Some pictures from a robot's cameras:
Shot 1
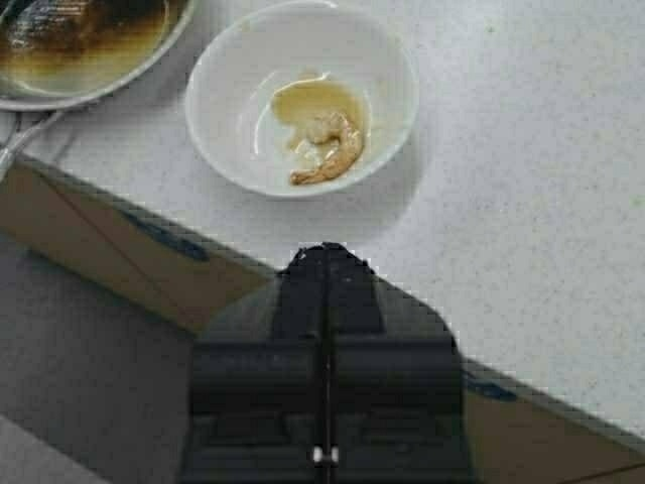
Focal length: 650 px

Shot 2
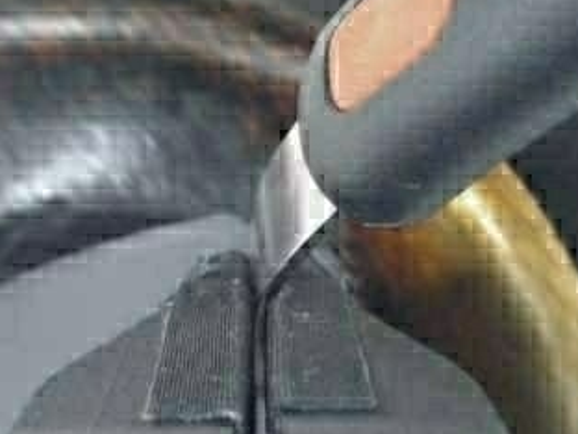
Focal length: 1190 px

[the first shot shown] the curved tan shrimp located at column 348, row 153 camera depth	42 cm
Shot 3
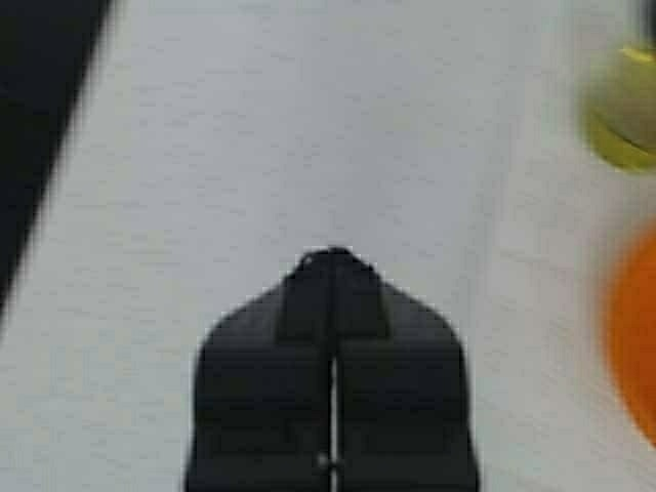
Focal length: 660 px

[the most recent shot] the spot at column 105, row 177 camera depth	44 cm
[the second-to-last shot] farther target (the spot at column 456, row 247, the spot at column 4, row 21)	the spot at column 4, row 21
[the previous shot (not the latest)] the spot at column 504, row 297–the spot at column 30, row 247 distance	10 cm
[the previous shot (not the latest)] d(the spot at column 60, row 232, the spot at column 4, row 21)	4 cm
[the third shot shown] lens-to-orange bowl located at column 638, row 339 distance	41 cm
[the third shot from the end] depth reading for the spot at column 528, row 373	36 cm
